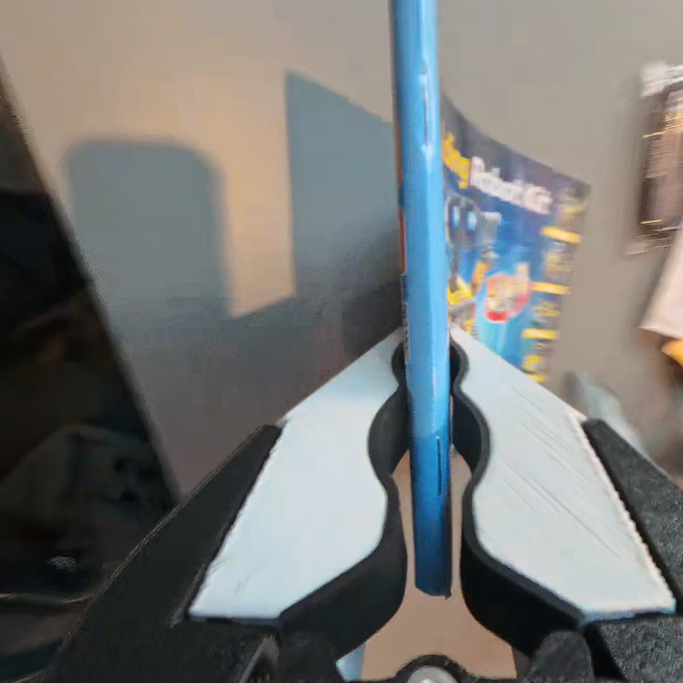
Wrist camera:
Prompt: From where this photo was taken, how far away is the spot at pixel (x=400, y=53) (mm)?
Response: 95 mm

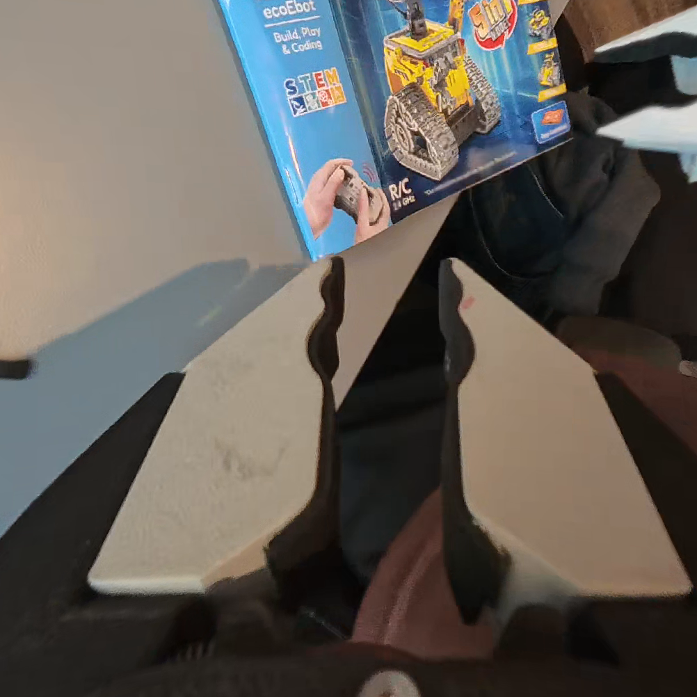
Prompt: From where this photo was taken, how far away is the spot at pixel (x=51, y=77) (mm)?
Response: 160 mm

